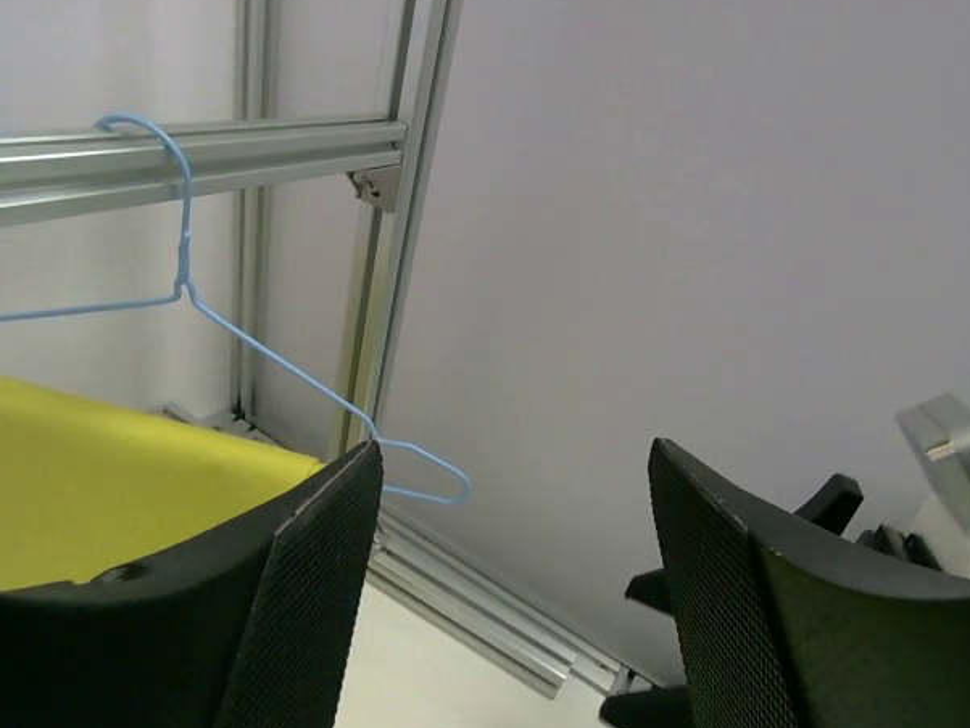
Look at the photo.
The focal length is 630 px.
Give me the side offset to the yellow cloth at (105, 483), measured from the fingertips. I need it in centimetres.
left by 28.0
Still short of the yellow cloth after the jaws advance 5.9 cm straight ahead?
yes
